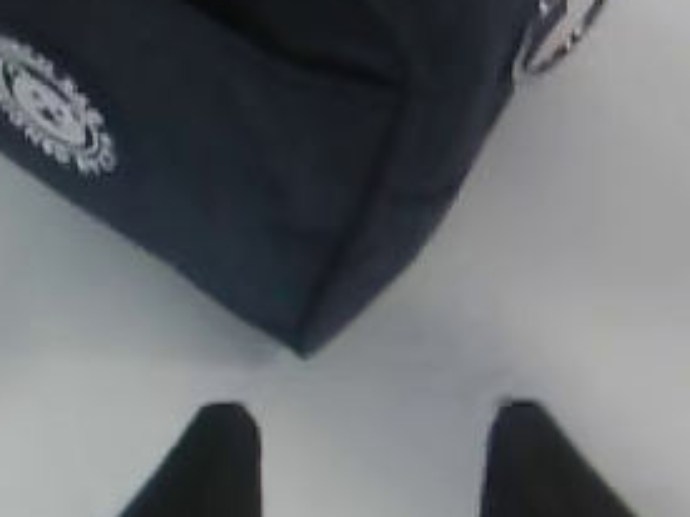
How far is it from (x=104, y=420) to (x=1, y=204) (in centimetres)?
5.7

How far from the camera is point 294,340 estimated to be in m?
0.280

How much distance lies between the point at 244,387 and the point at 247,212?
56mm

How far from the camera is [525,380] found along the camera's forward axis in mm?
288

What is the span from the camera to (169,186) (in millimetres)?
250

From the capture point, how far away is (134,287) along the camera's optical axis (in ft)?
0.942

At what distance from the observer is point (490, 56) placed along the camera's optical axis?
0.184m

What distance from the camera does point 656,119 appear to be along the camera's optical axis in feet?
1.014

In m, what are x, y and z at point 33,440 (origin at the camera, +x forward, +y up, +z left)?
(0.275, -0.040, 0.068)

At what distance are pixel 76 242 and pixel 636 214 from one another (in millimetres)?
135

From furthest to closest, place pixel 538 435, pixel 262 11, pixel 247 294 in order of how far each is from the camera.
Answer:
pixel 247 294 → pixel 262 11 → pixel 538 435

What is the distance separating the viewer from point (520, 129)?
0.304m

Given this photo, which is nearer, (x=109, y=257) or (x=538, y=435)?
(x=538, y=435)

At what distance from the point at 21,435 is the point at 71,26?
0.342 feet

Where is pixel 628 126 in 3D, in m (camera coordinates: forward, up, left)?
(0.308, 0.033, -0.071)

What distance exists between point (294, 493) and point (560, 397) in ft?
0.212

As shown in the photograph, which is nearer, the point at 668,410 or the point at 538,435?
the point at 538,435

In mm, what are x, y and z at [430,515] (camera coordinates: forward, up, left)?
(278, -56, -19)

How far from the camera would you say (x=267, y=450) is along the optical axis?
279 millimetres

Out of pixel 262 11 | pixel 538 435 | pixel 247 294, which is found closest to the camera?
pixel 538 435

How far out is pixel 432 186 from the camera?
0.217 meters

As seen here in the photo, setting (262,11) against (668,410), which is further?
(668,410)

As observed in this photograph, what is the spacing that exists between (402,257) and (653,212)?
0.083m
